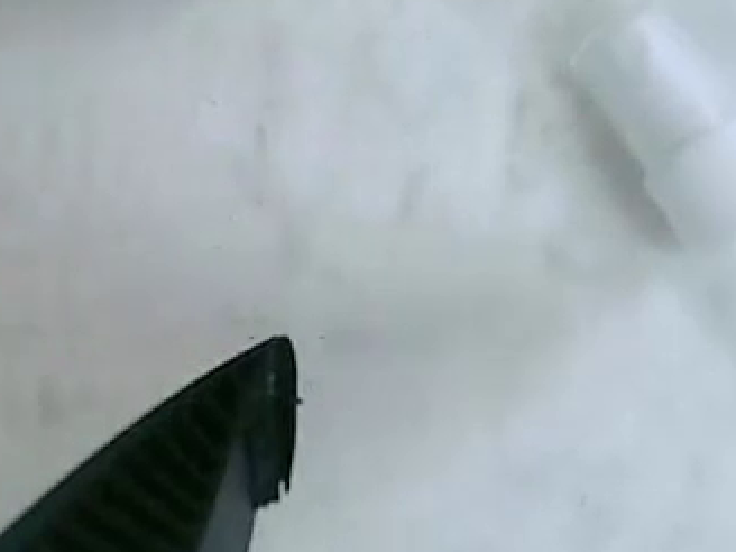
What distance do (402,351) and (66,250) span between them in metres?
0.062

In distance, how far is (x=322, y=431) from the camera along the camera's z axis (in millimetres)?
172

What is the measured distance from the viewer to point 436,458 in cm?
17.1

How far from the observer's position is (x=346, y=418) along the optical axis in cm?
17.2

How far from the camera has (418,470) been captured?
0.170 m

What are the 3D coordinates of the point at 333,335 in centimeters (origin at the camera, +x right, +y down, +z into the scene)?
(-0.6, 1.0, 17.5)

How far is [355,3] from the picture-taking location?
7.38 inches

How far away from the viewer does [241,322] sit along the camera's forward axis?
17.6 centimetres

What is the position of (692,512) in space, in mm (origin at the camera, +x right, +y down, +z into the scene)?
(54, 39, 168)

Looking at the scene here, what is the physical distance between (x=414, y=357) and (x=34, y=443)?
66 millimetres

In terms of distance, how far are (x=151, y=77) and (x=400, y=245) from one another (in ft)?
0.181

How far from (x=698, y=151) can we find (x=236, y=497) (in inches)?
4.28

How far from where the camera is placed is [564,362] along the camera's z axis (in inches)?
6.84

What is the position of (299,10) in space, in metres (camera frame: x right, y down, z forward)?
(-0.013, -0.049, 0.187)

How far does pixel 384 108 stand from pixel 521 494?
2.84 inches

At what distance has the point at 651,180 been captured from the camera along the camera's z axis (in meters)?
0.179

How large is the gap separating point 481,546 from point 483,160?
6.7 centimetres

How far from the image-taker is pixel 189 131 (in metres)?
0.183
